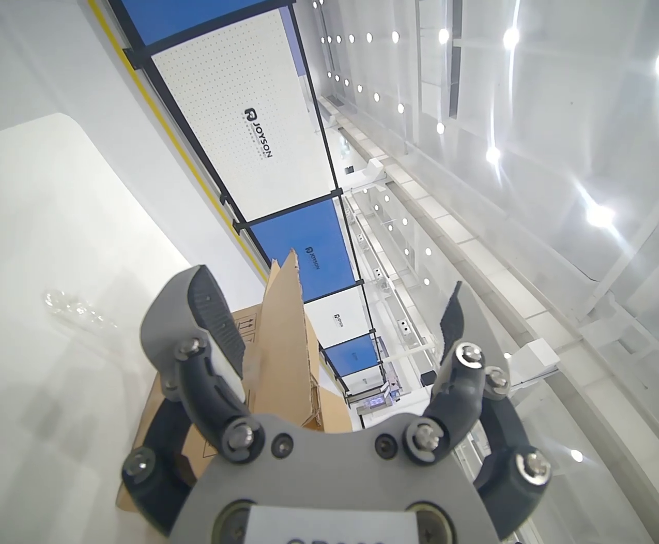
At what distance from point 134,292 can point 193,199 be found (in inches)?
72.37

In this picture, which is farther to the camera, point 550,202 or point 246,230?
point 550,202

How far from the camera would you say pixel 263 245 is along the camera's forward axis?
2841mm

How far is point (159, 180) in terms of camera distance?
1567 mm

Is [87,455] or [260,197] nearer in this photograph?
[87,455]

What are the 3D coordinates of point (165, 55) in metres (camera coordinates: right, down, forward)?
(-1.154, -1.514, 1.627)

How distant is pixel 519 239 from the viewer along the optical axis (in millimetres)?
7664

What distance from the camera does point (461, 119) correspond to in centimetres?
841.8

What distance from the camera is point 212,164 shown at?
7.107ft

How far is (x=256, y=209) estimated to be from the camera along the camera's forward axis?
8.271 ft

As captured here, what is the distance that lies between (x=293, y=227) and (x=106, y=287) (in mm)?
2486

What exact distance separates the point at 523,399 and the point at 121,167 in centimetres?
1063.2

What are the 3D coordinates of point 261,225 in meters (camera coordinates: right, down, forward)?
(-0.727, -0.503, 2.655)

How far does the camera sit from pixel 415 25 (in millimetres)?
8188

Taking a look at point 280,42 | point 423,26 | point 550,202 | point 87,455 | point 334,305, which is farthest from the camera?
point 423,26

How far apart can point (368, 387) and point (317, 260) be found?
4.734 meters

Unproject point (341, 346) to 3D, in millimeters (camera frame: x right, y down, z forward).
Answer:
(244, 1422, 4688)

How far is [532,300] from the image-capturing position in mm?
7202

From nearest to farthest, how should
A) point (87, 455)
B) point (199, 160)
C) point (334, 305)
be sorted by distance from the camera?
1. point (87, 455)
2. point (199, 160)
3. point (334, 305)

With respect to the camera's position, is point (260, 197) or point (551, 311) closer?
point (260, 197)

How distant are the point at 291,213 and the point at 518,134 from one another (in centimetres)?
797.1

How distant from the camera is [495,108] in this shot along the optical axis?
23.446 ft

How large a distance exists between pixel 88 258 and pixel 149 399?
0.671 ft
